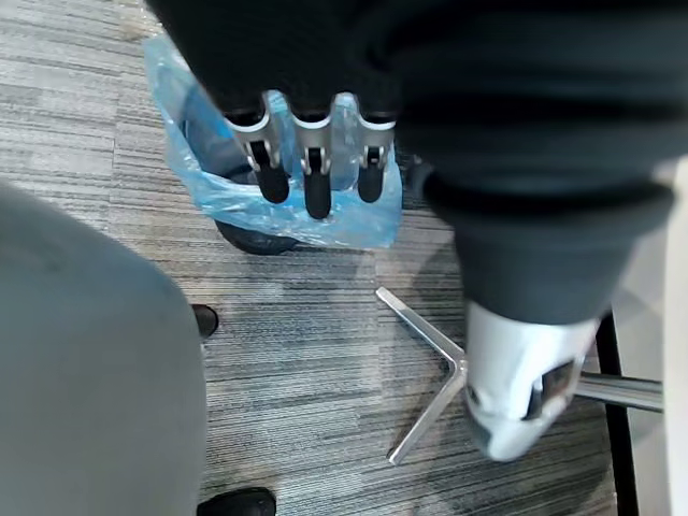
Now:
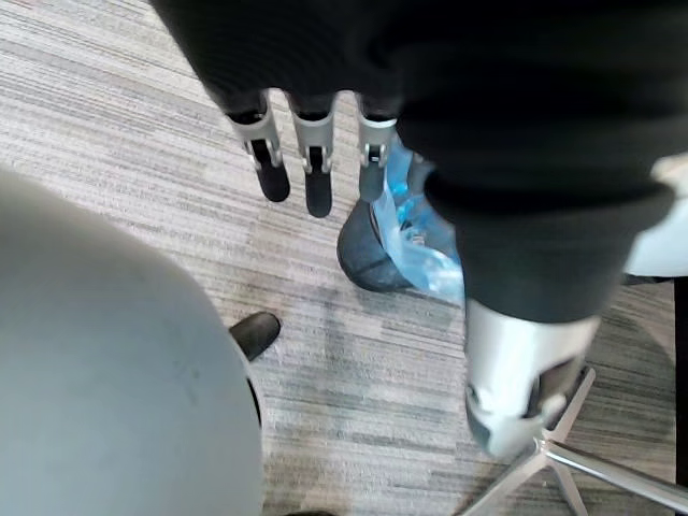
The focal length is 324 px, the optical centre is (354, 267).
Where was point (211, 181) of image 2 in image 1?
[42, 169]
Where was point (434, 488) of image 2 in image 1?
[366, 430]
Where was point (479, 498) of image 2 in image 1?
[411, 428]
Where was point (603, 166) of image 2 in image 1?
on the gripper
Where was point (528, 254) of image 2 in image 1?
on the gripper
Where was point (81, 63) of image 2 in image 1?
out of view
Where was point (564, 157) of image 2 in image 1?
on the gripper
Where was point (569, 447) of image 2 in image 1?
hidden
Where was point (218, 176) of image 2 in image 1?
[52, 163]
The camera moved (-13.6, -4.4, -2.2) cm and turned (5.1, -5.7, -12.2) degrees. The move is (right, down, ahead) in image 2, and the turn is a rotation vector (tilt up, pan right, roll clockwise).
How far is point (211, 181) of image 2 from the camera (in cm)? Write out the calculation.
Match in image 1: (42, 169)
Lens distortion: small
Without the rotation = (42, 169) rotated by (-5.1, 5.7, 12.2) degrees = (127, 153)
Disparity in x = 127 − 211 = -84 px
Pixels from centre = 127 − 354 = -227 px
Depth = (focal length × move right − pixels from centre × move ahead) / disparity = (324 × (-13.6) − (-227) × (-2.2)) / (-84) = (-4406.4 − 499.4) / (-84) = -4905.8 / (-84) = 58.4 cm
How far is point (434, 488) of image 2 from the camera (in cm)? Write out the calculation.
Match in image 1: (366, 430)
Lens distortion: small
Without the rotation = (366, 430) rotated by (-5.1, 5.7, 12.2) degrees = (360, 471)
Disparity in x = 360 − 434 = -74 px
Pixels from centre = 360 − 354 = 6 px
Depth = (focal length × move right − pixels from centre × move ahead) / disparity = (324 × (-13.6) − 6 × (-2.2)) / (-74) = (-4406.4 − (-13.2)) / (-74) = -4393.2 / (-74) = 59.4 cm
